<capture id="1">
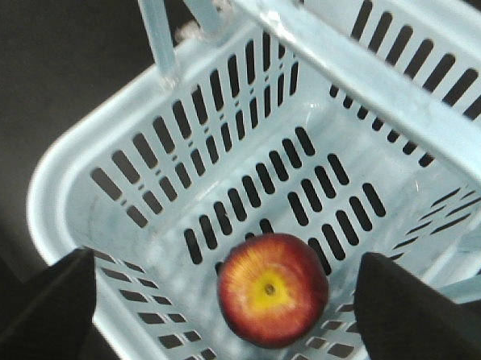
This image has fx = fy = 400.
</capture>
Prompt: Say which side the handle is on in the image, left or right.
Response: right

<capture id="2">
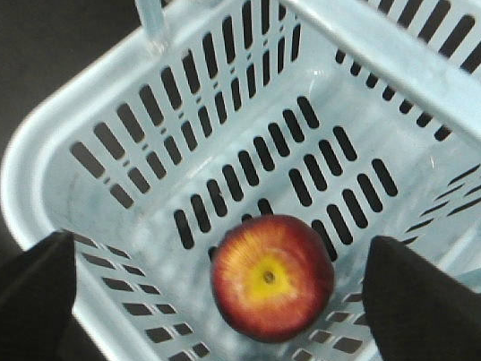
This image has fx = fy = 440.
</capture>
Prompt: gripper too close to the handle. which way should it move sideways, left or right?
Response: left

